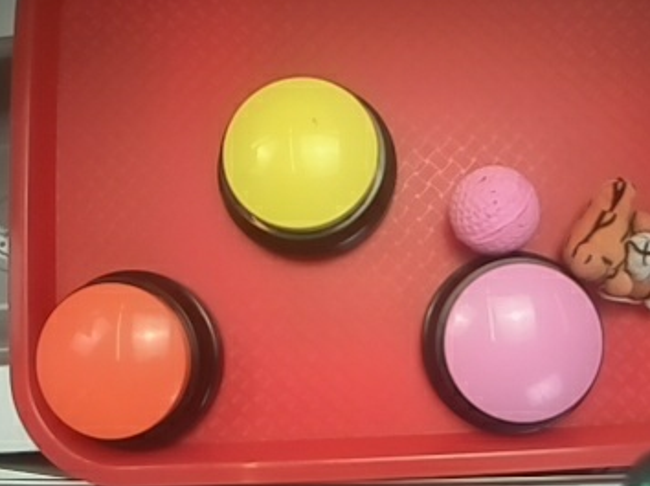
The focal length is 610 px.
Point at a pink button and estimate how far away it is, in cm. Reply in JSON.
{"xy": [516, 338], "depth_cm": 26.7}
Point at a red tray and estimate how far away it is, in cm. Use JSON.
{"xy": [388, 433], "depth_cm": 29.6}
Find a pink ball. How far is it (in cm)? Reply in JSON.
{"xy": [494, 209], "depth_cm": 26.7}
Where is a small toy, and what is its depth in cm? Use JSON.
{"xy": [623, 248], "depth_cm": 27.4}
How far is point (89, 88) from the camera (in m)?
0.308
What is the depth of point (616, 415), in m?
0.294
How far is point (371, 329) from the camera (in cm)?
29.7
